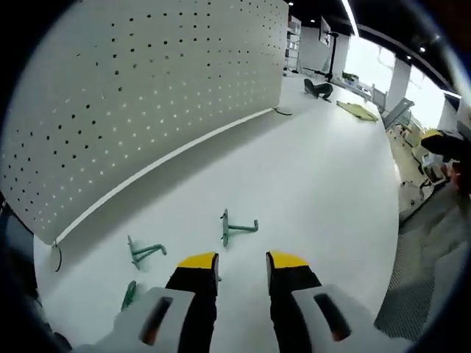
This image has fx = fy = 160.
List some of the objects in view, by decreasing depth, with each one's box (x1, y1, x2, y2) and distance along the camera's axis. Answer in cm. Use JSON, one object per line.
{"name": "green cloth", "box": [336, 101, 378, 122], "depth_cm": 56.8}
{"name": "dark green object", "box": [221, 209, 258, 247], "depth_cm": 16.7}
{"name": "dark green object", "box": [128, 235, 167, 270], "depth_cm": 15.1}

